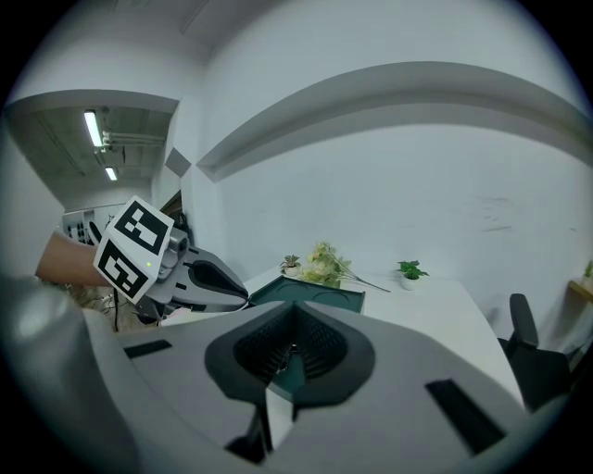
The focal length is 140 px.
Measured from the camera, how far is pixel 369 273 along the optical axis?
0.517 meters

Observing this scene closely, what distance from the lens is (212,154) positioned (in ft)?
2.592

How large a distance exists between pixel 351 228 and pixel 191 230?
1.212m

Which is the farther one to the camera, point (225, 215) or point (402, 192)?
point (225, 215)

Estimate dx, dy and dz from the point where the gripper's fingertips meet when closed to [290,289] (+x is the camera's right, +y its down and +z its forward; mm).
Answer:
(-12, 90, 246)

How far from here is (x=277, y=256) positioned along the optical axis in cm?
77.2

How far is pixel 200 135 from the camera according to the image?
2.640 ft

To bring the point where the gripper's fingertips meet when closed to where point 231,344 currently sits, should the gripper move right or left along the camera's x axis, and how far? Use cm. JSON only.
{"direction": "left", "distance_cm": 2.2}

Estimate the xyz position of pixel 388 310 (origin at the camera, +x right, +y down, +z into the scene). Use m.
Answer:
(0.244, 0.204, 0.311)

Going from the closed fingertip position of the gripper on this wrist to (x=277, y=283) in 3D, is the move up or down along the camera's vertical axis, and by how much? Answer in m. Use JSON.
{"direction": "down", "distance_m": 0.085}

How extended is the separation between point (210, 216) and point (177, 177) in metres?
1.064

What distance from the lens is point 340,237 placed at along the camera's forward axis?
0.561 m

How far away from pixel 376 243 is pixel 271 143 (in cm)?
69.5

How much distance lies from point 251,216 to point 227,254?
1.561 ft

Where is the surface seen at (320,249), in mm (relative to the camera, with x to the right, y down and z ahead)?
(91, 59, 561)

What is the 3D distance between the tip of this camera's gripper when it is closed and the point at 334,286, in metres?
0.374

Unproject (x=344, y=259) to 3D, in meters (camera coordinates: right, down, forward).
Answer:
(0.195, 0.104, 0.567)

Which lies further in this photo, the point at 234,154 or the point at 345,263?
the point at 234,154

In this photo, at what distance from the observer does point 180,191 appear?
54.39 inches

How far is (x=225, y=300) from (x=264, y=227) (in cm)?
64.7

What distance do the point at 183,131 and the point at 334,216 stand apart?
1.284 meters

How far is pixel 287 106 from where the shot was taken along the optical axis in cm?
46.3

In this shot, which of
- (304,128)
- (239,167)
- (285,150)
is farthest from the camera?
(239,167)

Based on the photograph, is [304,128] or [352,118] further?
[304,128]

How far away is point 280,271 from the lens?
24.74 inches

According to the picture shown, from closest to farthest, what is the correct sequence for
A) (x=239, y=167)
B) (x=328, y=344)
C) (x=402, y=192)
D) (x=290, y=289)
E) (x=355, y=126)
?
1. (x=328, y=344)
2. (x=290, y=289)
3. (x=402, y=192)
4. (x=355, y=126)
5. (x=239, y=167)

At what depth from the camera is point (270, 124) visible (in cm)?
58.5
